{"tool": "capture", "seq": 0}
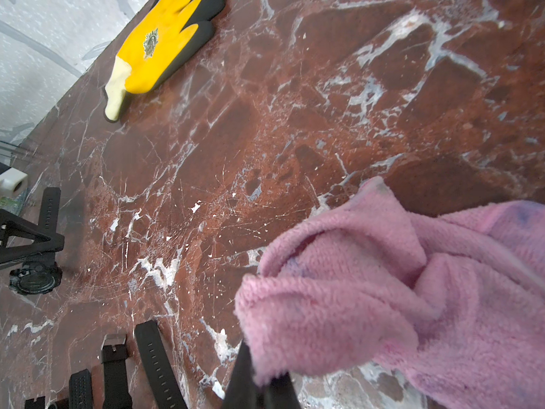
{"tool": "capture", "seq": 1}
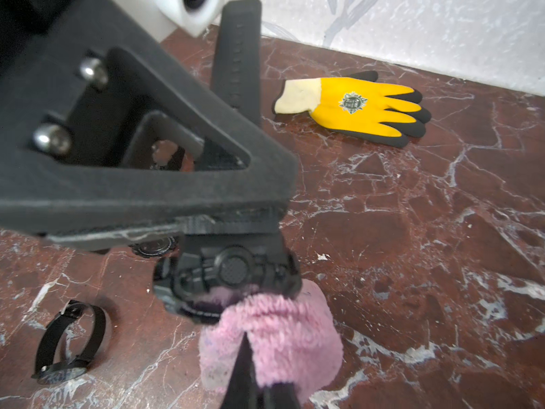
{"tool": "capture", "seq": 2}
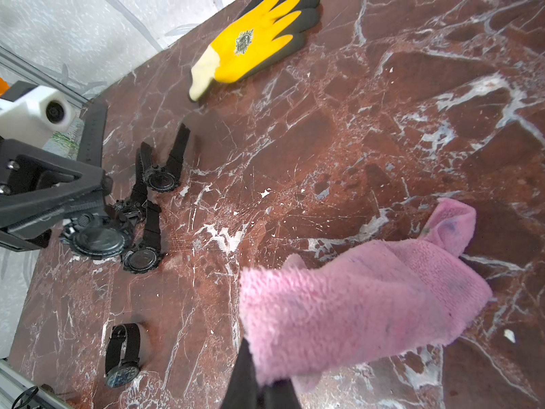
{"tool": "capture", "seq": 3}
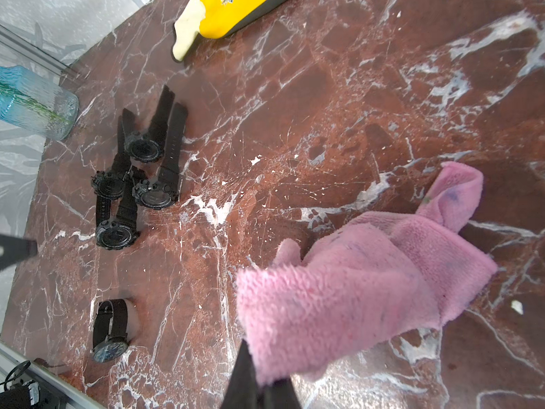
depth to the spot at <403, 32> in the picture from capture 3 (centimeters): 23
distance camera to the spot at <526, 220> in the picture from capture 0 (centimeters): 13
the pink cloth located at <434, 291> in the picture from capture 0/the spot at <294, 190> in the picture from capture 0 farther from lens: spot at <294, 190> in the picture from capture 0
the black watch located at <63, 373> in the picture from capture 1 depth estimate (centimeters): 22
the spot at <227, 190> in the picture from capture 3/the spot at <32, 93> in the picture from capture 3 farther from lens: spot at <32, 93> in the picture from capture 3
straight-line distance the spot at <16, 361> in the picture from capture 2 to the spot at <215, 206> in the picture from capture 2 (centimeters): 64
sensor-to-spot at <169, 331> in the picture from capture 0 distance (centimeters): 23
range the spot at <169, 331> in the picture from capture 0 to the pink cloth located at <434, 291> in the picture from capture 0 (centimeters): 23
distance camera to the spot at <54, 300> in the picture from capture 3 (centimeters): 43
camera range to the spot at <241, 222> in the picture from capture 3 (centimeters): 27
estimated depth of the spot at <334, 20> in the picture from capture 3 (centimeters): 27
